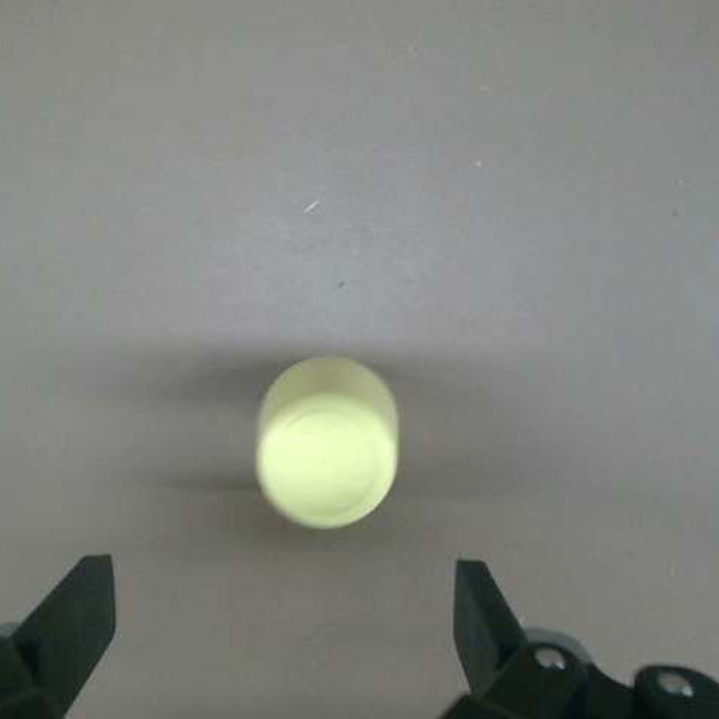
gripper tip distance to the pale green tapered plastic cup at column 327, row 456 ... 3 in
